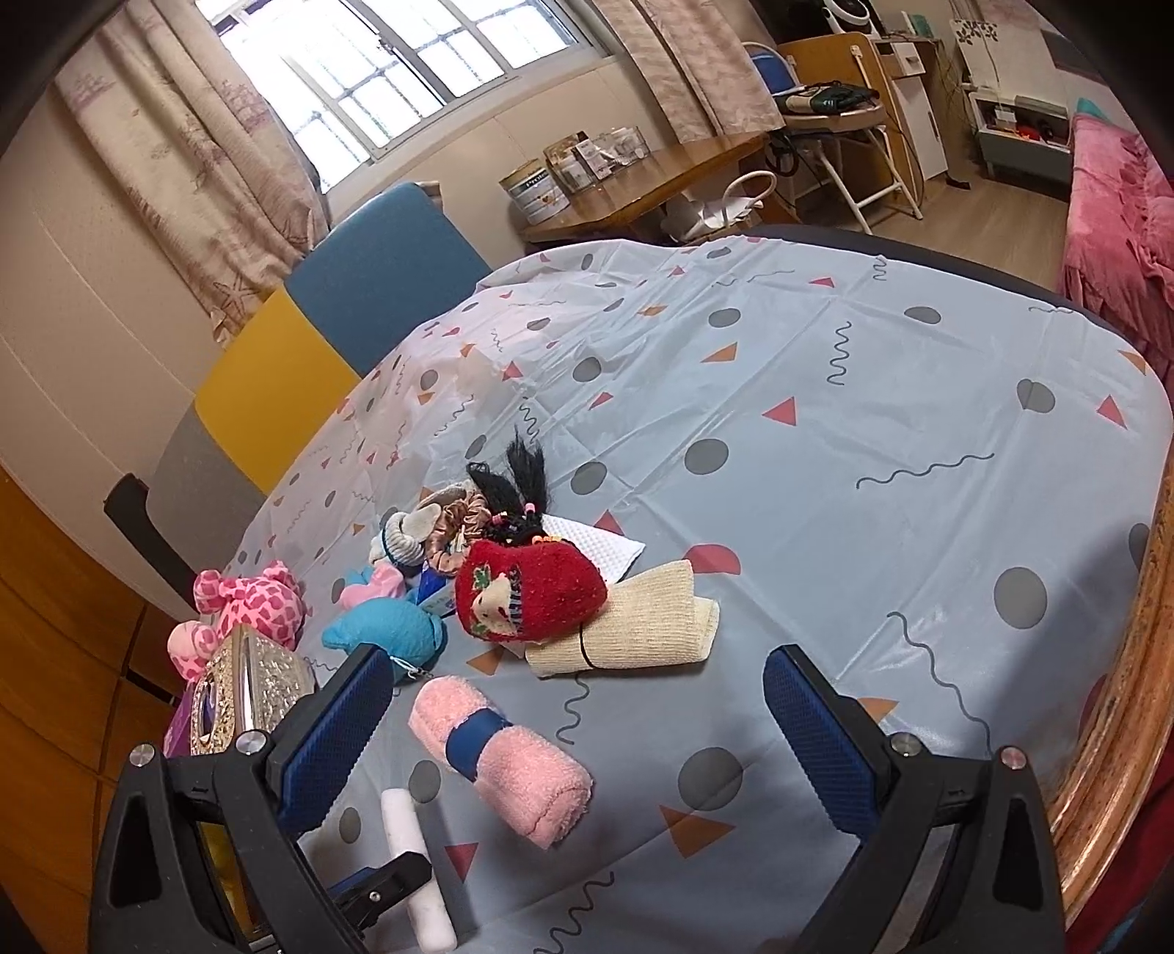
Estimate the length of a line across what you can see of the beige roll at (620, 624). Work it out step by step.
Physical size ~ 4.3 cm
Opposite edges: (617, 583), (625, 669)
Size in pixels = sqrt((625 - 617)**2 + (669 - 583)**2) = 86 px
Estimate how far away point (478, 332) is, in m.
0.560
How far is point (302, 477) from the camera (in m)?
0.735
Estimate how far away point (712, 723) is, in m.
0.185
